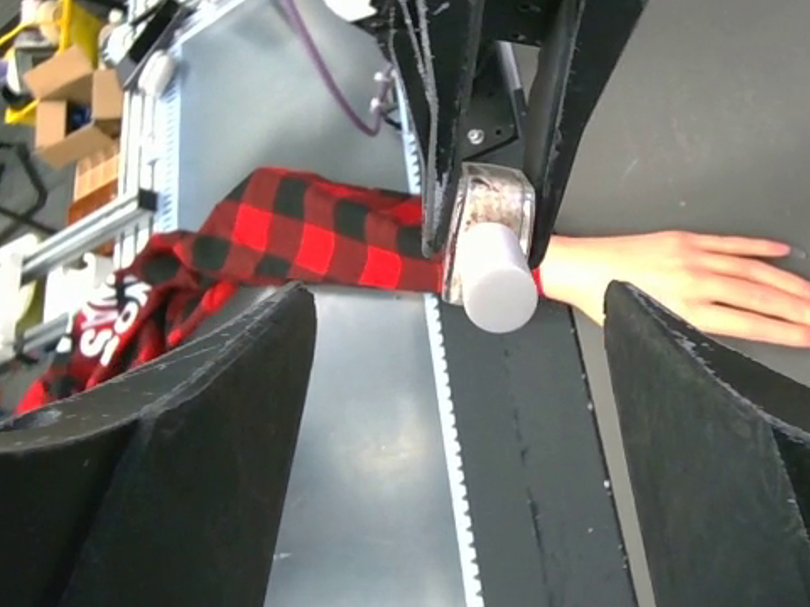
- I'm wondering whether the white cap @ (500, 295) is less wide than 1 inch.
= yes
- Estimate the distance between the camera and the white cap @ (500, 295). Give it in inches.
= 5
